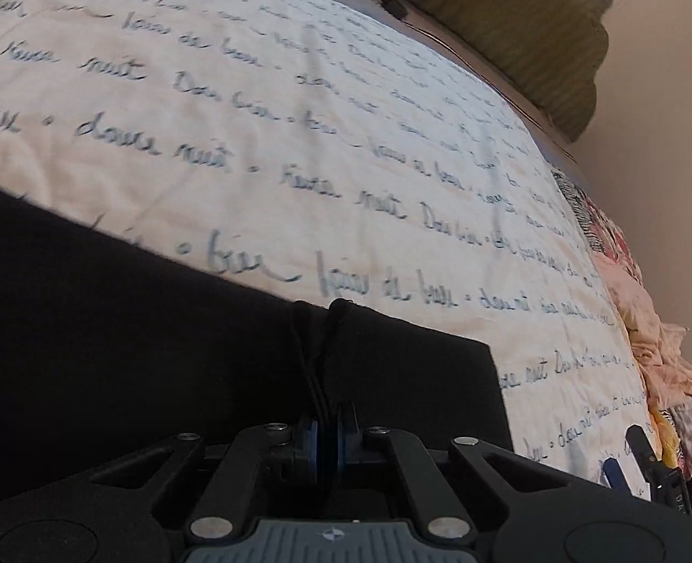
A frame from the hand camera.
point <393, 199> camera range	30.0cm
viewer distance to point <491, 42>	140.2cm
further back: point <187, 219> or point <241, 27>	point <241, 27>
point <453, 94> depth value	57.4cm
